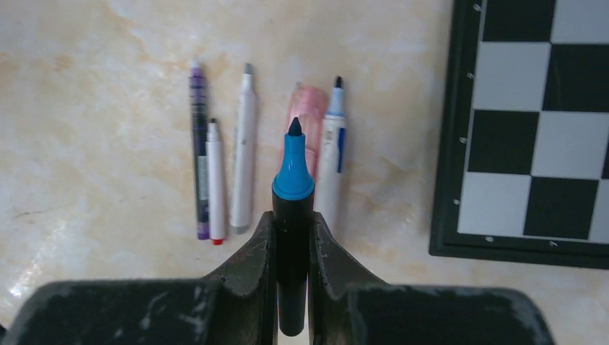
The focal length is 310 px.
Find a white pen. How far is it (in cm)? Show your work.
Pixel: (330, 168)
Edge pixels: (321, 152), (343, 155)
Span in pixels = sqrt((343 - 321)^2 + (155 - 152)^2) = 22 px
True span ≈ 1.4 cm
Distance = focal length * true span / span in pixels = 310 * 1.4 / 22 = 19.7 cm
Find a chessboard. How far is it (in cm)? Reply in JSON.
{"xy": [521, 200], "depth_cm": 17.6}
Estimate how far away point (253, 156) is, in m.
0.21
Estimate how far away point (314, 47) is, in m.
0.20
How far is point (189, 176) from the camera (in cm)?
21.8
